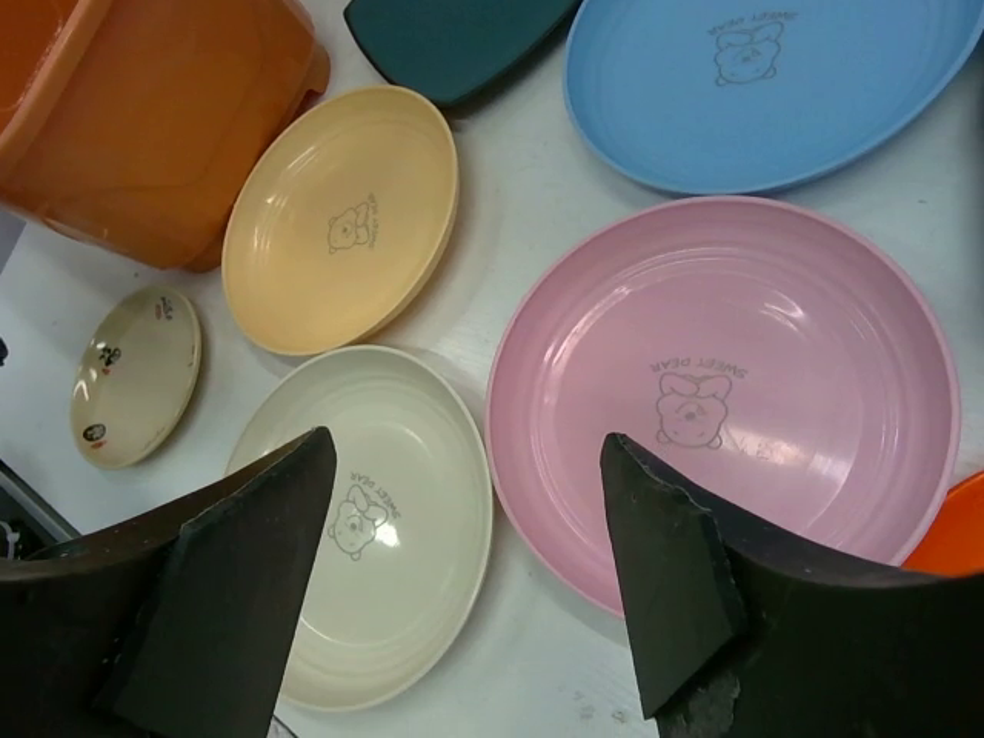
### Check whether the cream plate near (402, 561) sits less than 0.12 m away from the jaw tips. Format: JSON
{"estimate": false}

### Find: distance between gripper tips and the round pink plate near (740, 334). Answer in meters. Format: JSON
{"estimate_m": 0.190}

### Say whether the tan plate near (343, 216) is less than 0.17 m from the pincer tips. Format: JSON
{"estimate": false}

